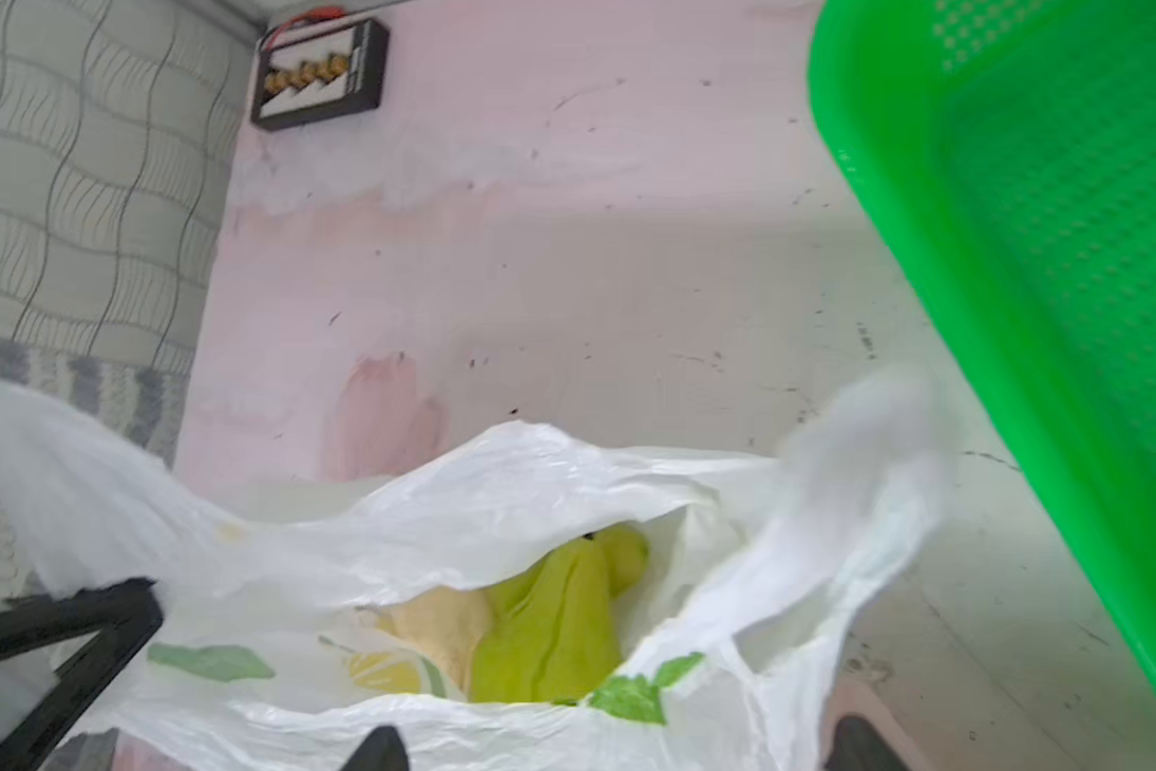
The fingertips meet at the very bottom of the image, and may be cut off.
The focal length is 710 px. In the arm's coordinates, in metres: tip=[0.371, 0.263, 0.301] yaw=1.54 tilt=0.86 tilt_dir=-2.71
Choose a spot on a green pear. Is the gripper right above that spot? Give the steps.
Green pear: at (550, 626)
Where the gripper would land: (888, 633)
Error right in the image ≈ -0.131 m
Error up in the image ≈ 0.003 m
Image right, in the arm's axes = (cos(yaw), sin(yaw)) = (cos(1.54), sin(1.54)) = (0.031, 1.000)
Image up, in the arm's axes = (-sin(yaw), cos(yaw)) = (-1.000, 0.031)
Move = error right · image right + error up · image up = -0.131 · (0.031, 1.000) + 0.003 · (-1.000, 0.031) = (-0.007, -0.131) m
Target = tip + move = (0.371, 0.263) + (-0.007, -0.131) = (0.364, 0.132) m
Distance to move = √((-0.007)² + (-0.131)²) = 0.131 m
Lined up (within 0.02 m)? 0.131 ≥ 0.02, so no
